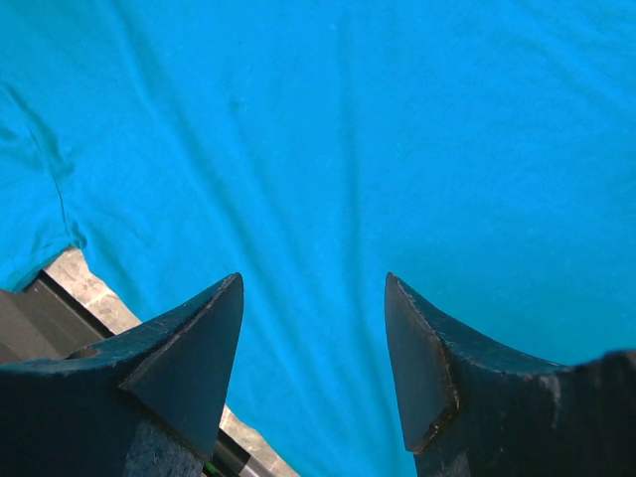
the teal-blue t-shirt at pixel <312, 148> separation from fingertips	128 mm
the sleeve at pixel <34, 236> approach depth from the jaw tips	106 mm
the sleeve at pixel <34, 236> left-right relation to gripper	Left
